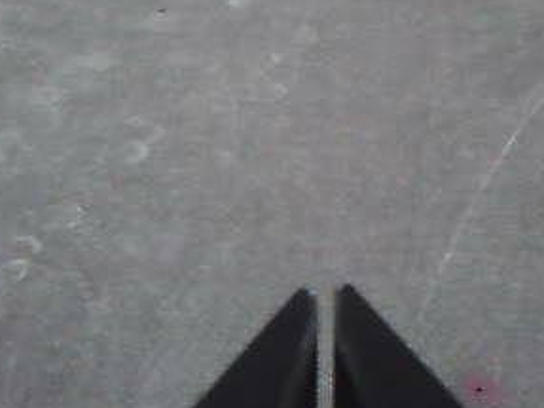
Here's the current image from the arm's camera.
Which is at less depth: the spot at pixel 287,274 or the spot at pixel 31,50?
The spot at pixel 287,274
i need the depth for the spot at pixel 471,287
0.291 m
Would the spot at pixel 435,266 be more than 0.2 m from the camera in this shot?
Yep
